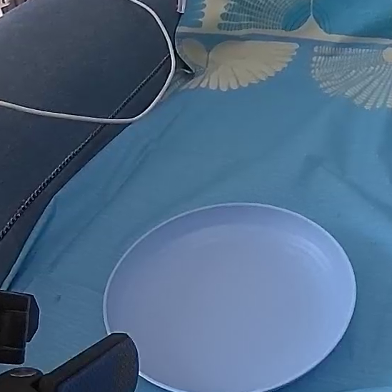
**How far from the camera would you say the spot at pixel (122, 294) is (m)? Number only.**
0.421

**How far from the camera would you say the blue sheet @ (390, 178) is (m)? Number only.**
0.495

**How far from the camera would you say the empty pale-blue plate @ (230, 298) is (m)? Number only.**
0.415

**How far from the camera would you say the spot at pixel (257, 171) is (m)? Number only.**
0.533

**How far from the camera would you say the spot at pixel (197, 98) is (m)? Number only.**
0.678

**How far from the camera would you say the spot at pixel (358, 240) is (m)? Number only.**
0.441

